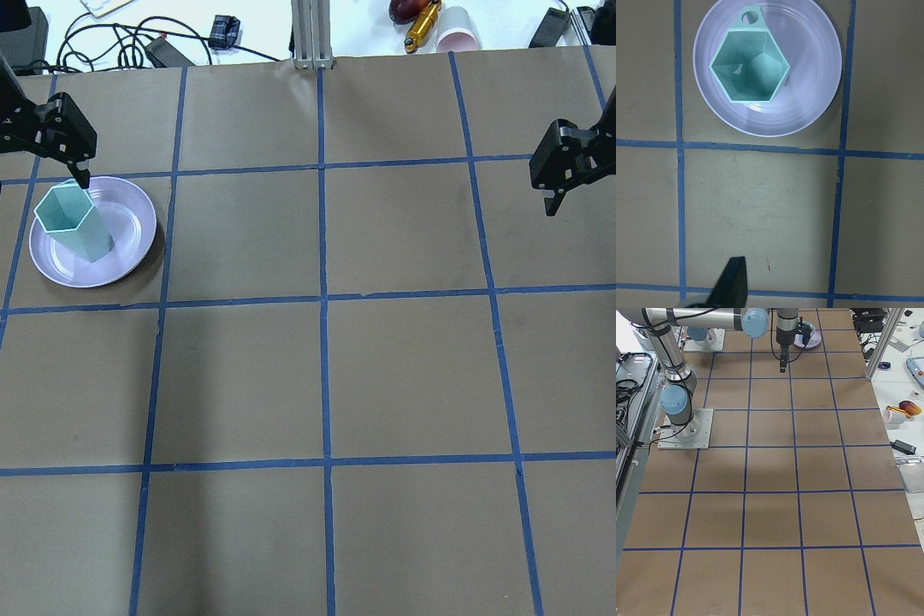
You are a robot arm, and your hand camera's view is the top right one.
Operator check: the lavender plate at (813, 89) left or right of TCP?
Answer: Left
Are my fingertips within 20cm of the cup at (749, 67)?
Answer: No
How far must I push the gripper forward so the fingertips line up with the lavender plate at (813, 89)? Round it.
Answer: 11in
